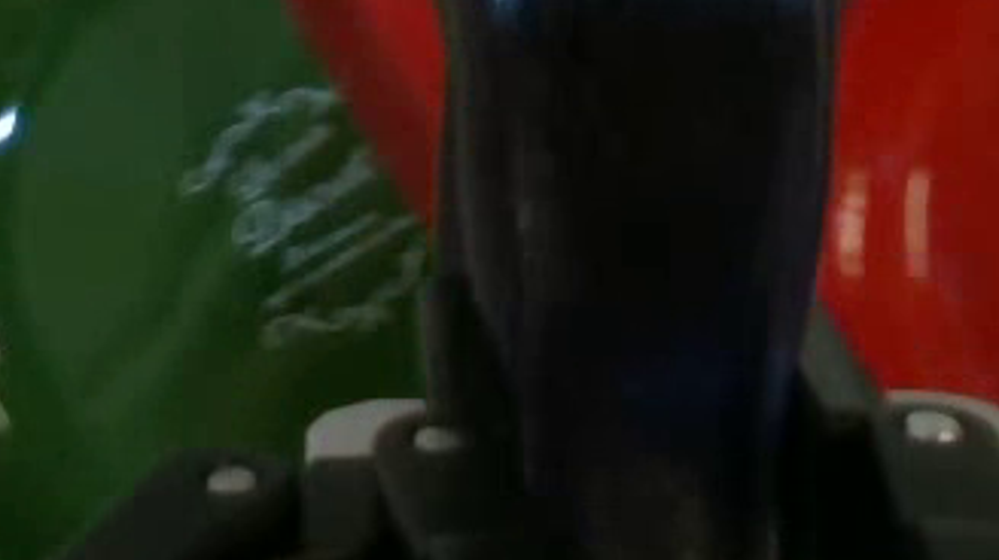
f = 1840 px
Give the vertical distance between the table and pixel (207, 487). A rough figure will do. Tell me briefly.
It's 12 in up.
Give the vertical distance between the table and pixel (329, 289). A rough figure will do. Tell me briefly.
Its height is 0 in.
